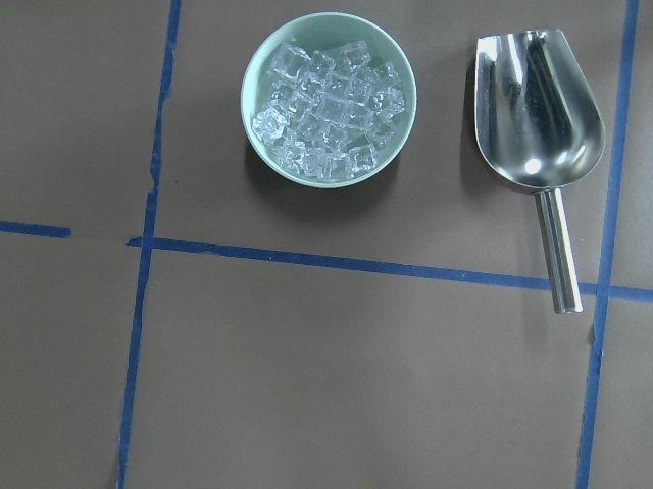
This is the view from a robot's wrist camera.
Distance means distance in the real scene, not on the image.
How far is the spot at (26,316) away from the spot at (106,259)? 3.6 inches.
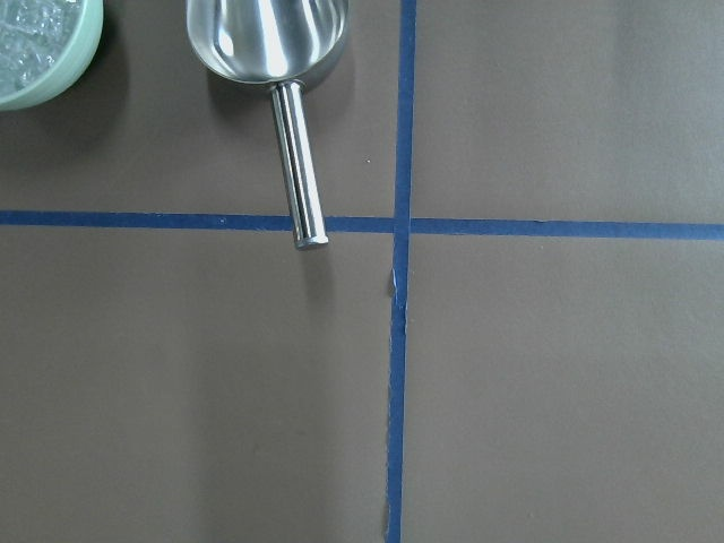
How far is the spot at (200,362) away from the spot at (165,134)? 6.1 inches.
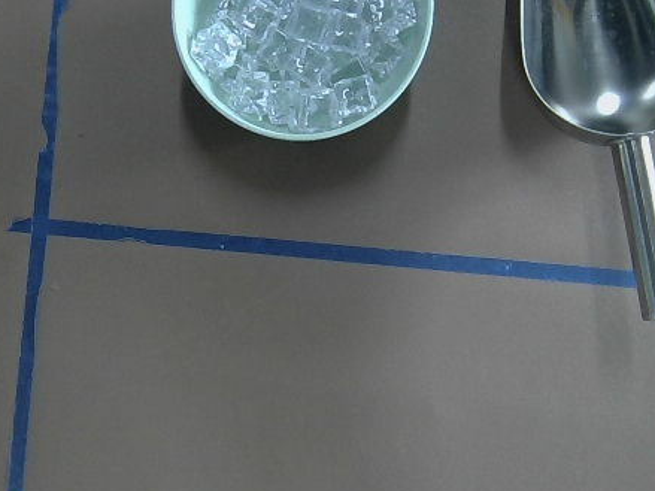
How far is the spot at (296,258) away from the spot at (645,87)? 8.5 inches.
